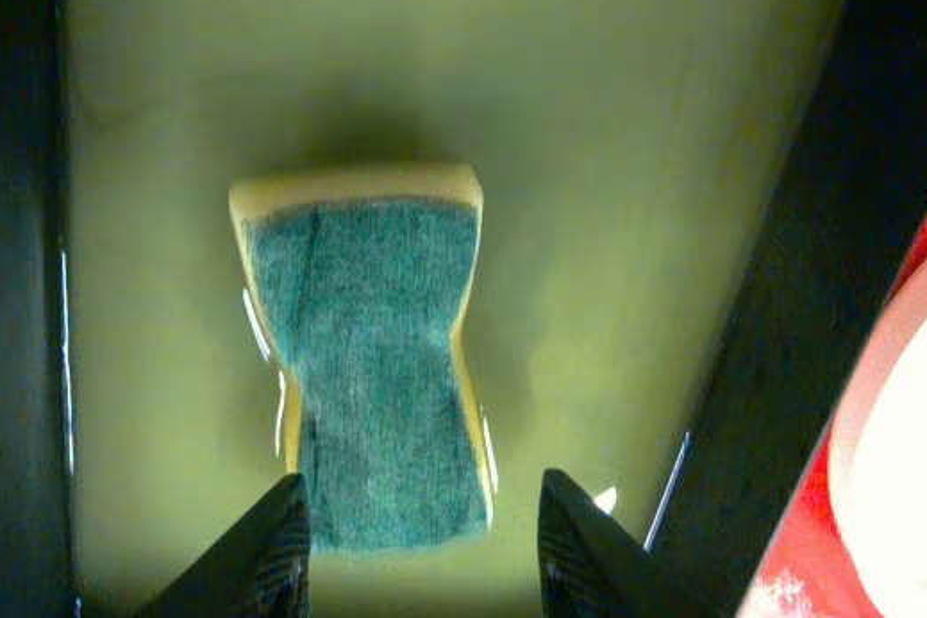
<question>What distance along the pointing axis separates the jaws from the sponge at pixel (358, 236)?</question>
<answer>0.038 m</answer>
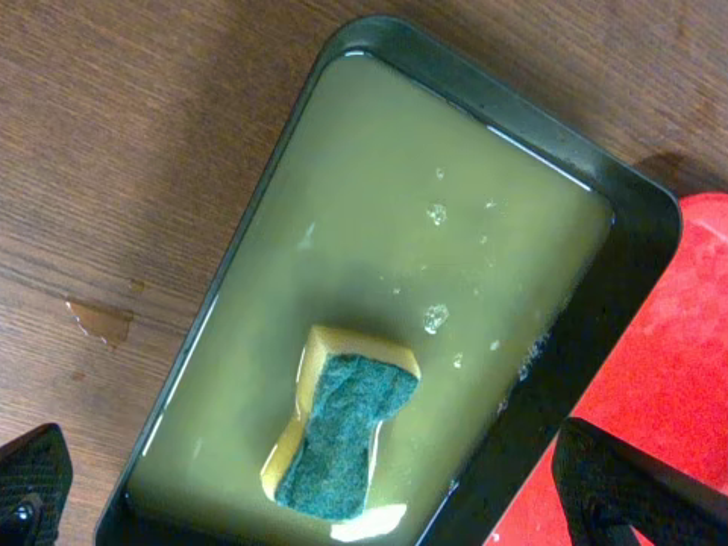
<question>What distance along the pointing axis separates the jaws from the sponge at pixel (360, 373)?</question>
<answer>0.116 m</answer>
